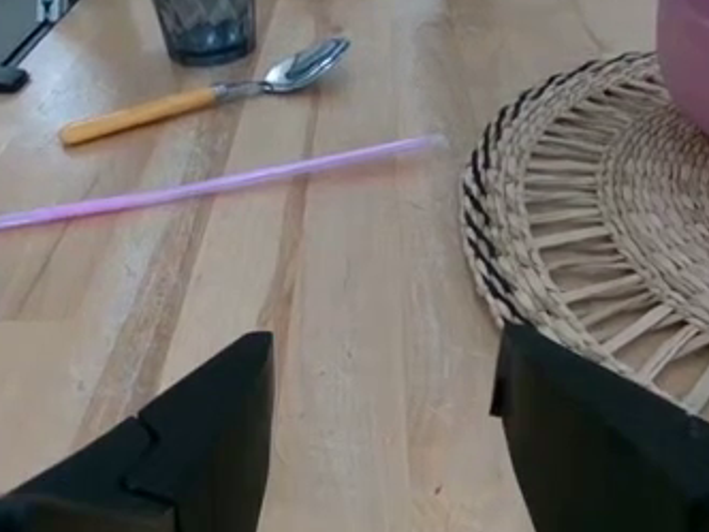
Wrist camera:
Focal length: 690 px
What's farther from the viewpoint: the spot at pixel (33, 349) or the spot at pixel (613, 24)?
spot at pixel (613, 24)
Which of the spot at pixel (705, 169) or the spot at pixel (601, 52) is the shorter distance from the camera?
spot at pixel (705, 169)
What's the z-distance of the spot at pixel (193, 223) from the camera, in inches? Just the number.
13.4
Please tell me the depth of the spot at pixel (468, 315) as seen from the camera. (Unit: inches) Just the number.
11.3
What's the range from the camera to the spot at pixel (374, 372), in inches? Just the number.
10.5
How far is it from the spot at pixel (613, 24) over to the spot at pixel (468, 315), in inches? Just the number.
12.8
